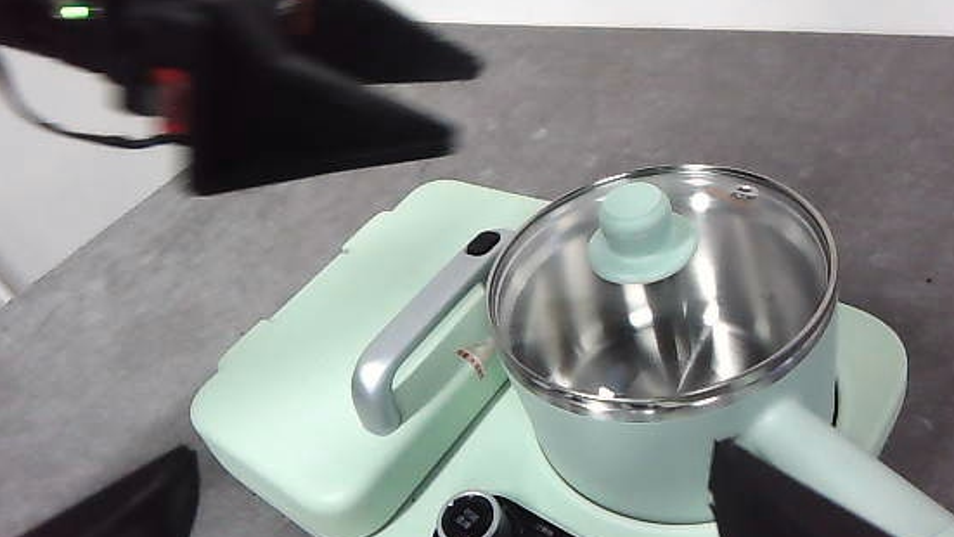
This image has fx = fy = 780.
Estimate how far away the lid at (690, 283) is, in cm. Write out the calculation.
Real size ≈ 15.3 cm
Opposite edges: (490, 318), (835, 259)
Size in pixels = √((835 − 490)² + (318 − 259)²) = 350 px
Depth = focal length × real size / size in pixels = 780 × 15.3 / 350 = 34.1 cm
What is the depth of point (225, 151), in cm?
27.5
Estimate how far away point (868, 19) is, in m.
0.698
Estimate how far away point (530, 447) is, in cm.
42.3
